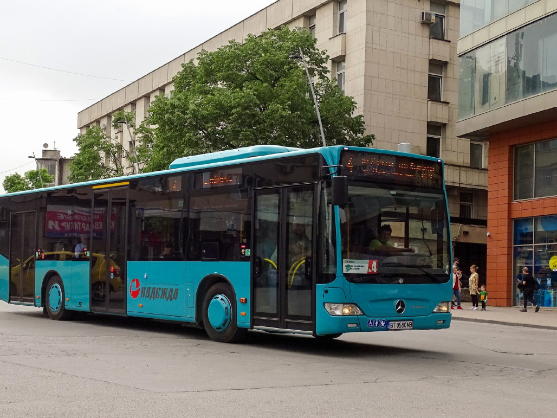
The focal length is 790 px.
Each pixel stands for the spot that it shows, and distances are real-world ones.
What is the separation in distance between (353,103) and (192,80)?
308 inches

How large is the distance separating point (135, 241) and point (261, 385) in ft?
24.1

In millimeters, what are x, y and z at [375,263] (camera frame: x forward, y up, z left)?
(11401, -781, -1401)

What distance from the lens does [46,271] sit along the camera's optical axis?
17.8m

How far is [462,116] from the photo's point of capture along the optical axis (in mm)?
32510

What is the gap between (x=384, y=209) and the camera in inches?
457

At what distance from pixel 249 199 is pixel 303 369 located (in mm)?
3577

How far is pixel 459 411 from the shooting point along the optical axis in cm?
713

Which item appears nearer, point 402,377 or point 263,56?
point 402,377

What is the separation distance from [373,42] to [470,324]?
73.5ft

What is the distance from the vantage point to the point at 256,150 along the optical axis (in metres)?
13.3

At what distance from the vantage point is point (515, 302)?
31339 millimetres

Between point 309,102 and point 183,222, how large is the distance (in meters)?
21.1

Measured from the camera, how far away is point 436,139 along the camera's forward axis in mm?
43810

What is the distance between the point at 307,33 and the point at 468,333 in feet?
71.9

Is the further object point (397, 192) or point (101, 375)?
point (397, 192)

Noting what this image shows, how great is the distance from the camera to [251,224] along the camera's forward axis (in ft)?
40.9

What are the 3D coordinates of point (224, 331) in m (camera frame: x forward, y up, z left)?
(12.98, -2.02, 0.90)

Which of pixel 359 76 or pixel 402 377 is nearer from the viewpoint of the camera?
pixel 402 377

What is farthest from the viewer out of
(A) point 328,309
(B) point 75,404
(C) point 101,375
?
(A) point 328,309

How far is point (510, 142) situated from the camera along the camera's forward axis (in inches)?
1234

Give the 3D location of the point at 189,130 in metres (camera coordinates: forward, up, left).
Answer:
(33.95, 3.38, 3.86)

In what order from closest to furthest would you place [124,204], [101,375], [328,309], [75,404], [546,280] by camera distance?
1. [75,404]
2. [101,375]
3. [328,309]
4. [124,204]
5. [546,280]
